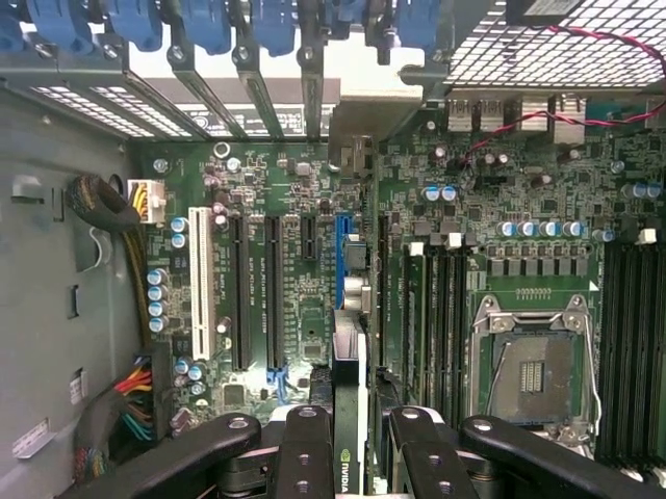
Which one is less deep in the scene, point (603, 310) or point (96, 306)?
point (96, 306)
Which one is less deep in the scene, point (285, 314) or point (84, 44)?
point (84, 44)
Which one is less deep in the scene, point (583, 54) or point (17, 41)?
point (17, 41)
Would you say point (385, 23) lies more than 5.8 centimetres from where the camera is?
yes
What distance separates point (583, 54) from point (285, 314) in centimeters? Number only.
19.1
